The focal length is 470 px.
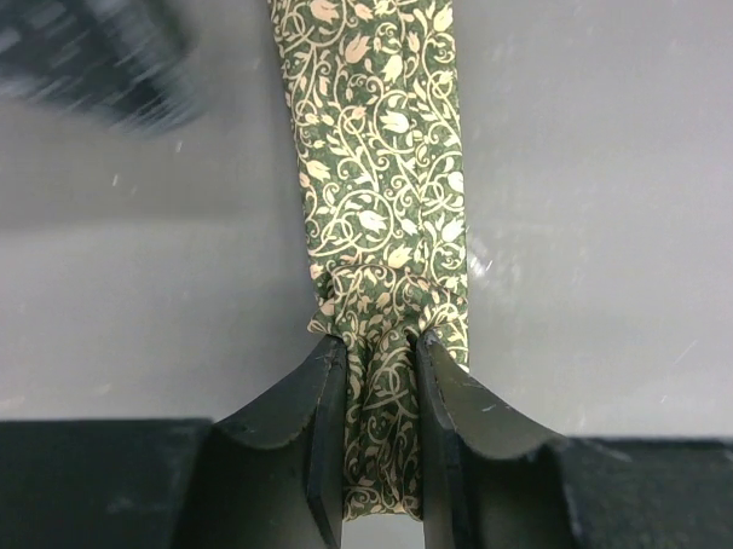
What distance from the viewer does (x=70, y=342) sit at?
0.163 metres

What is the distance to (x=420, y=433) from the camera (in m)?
0.126

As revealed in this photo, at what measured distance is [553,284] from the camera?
149 mm

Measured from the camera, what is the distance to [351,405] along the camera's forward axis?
13.0 cm

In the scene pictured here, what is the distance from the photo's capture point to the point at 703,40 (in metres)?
0.134

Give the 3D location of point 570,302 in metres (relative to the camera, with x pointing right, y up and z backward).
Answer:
(0.066, -0.009, -0.149)

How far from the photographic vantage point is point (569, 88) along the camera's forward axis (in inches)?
5.47

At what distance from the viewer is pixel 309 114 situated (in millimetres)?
137

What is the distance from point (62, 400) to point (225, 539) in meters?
0.152

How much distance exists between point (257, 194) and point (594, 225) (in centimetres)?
10.6

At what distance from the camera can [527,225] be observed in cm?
14.6

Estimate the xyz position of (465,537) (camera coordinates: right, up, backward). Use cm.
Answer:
(1.4, -3.8, -6.6)

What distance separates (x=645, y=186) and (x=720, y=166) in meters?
0.023

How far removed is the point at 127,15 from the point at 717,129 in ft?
0.514

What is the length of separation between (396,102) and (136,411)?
0.135 m

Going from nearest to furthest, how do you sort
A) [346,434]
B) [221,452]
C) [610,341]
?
[221,452] → [346,434] → [610,341]

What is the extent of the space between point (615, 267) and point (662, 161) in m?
0.035

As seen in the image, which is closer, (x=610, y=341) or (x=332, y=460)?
(x=332, y=460)

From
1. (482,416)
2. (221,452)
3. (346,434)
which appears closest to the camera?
(221,452)

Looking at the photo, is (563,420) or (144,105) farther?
(563,420)

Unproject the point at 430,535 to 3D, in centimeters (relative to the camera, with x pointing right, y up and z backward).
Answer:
(1.4, -5.9, -10.6)

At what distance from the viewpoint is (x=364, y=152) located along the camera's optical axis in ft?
0.450
